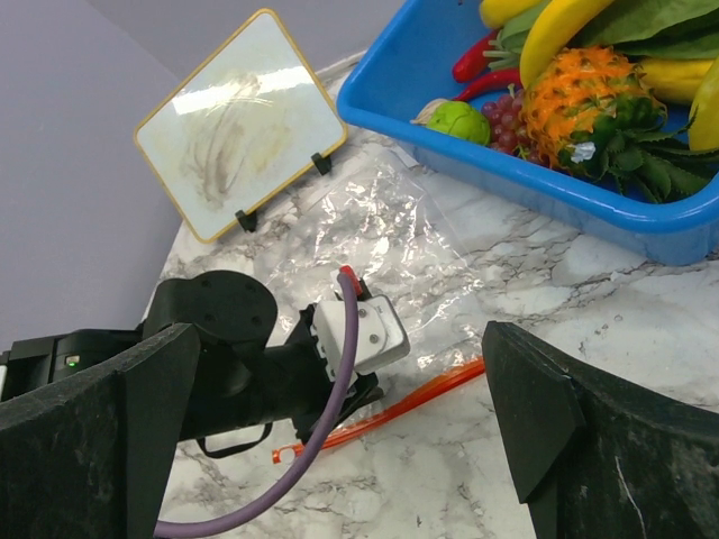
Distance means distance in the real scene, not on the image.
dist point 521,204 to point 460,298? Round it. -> Approximately 0.11 meters.
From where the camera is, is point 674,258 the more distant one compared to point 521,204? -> No.
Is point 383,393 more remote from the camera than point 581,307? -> Yes.
